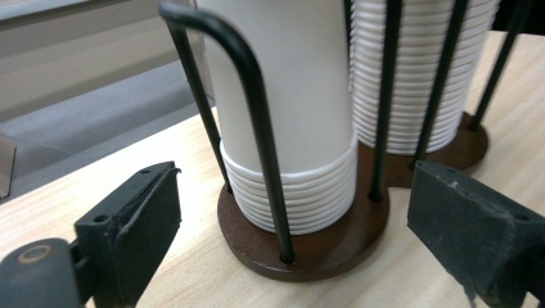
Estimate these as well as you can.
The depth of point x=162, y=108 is 168cm.
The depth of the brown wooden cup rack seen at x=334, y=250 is 14cm.
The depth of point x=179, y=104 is 168cm.
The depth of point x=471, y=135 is 19cm.
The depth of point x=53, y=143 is 153cm.
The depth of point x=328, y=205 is 14cm.
